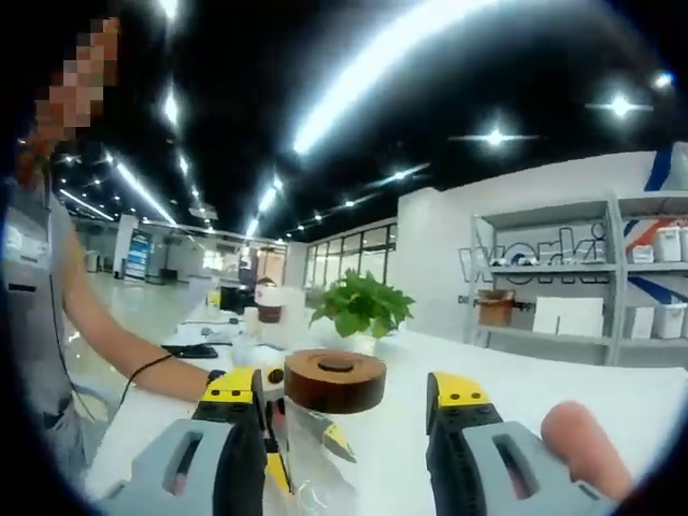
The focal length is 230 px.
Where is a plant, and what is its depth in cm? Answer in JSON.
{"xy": [359, 303], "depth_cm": 75.0}
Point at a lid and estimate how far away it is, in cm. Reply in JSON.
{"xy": [326, 381], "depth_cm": 13.0}
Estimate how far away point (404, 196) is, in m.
3.667
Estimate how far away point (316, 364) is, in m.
0.156
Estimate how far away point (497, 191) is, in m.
2.403
